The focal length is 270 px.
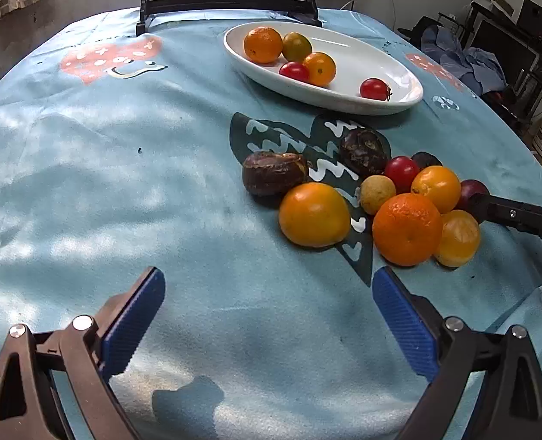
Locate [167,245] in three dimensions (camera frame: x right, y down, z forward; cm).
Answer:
(-5.8, 1.5, 14.2)

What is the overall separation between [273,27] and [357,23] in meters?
0.362

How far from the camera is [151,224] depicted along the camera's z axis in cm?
14.7

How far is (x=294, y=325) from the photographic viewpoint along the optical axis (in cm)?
12.8

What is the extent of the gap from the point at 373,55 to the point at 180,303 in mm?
410

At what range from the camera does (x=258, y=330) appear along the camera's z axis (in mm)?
124

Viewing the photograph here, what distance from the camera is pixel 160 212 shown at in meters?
0.153

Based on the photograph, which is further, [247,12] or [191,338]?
[247,12]

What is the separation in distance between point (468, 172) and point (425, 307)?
0.231m

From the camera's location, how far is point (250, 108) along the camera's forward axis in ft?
0.737

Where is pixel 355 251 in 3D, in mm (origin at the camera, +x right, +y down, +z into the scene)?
(52, 20, 157)

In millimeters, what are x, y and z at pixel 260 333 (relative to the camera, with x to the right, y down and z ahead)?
(-5, 56, 124)

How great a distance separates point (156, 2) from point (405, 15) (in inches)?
52.22

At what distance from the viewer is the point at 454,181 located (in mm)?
148

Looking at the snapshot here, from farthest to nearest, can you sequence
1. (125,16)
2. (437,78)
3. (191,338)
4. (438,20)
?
(438,20)
(125,16)
(437,78)
(191,338)

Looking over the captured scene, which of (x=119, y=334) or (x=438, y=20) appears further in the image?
(x=438, y=20)

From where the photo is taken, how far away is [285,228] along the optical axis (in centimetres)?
14.4

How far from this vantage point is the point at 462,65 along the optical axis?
777 millimetres

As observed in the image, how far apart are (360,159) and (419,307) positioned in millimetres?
133

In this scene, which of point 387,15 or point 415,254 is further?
point 387,15

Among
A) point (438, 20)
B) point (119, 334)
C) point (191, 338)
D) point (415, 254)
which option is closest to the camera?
point (119, 334)

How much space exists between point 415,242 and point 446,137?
21.0 centimetres

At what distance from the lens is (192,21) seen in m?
0.378
